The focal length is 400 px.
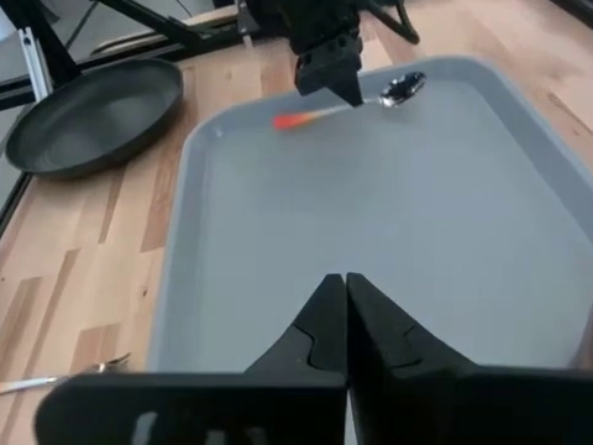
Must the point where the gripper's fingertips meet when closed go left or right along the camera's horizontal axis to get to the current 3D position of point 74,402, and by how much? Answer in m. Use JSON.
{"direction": "left", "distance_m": 0.032}

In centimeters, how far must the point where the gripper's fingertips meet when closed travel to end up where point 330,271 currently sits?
22.2

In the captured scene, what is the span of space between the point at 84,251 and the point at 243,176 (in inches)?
7.10

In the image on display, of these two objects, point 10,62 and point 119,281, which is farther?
point 10,62

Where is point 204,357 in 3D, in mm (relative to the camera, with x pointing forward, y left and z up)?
(304, 69, -102)

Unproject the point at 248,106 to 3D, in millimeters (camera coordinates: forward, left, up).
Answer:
(487, 57, 138)

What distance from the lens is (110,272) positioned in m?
0.385

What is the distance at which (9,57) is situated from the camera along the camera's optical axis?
3222 mm

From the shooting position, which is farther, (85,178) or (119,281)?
(85,178)

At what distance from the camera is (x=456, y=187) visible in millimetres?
356

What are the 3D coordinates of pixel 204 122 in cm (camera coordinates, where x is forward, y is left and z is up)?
(48.3, 10.9, 11.8)

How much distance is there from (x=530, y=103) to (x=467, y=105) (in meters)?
0.063

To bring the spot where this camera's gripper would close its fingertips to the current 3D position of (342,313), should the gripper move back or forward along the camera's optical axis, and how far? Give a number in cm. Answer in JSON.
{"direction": "back", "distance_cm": 2.8}

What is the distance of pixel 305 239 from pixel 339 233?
0.097 ft

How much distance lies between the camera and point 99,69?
63.4 cm

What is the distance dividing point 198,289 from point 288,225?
0.321 feet

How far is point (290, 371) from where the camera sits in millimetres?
58

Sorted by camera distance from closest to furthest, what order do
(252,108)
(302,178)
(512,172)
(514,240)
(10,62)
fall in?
(514,240), (512,172), (302,178), (252,108), (10,62)

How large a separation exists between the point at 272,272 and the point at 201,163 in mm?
176

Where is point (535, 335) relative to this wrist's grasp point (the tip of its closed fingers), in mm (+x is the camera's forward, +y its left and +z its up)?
(151, -145, -54)

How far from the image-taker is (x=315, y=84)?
33.5 centimetres

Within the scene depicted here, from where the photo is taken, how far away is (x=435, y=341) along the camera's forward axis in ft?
0.228

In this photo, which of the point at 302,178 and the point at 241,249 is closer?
the point at 241,249

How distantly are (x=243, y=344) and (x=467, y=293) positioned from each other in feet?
0.553

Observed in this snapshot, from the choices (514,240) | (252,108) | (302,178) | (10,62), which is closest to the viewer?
(514,240)

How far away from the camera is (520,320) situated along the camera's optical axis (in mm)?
268

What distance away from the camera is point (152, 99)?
581 mm
